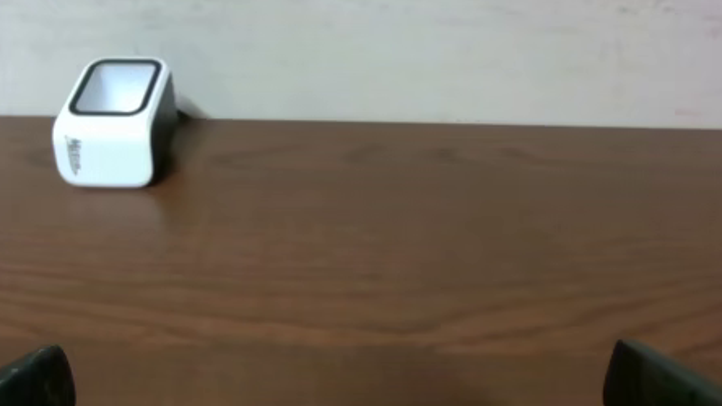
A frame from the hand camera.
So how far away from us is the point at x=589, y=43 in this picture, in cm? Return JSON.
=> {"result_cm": 55.9}
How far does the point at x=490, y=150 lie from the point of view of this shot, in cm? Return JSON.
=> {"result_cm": 54.7}
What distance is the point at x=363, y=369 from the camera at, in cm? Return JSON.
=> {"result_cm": 30.3}
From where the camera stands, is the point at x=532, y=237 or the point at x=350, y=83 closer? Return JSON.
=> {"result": "point at x=532, y=237"}
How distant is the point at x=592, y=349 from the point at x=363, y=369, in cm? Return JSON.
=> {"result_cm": 13.9}
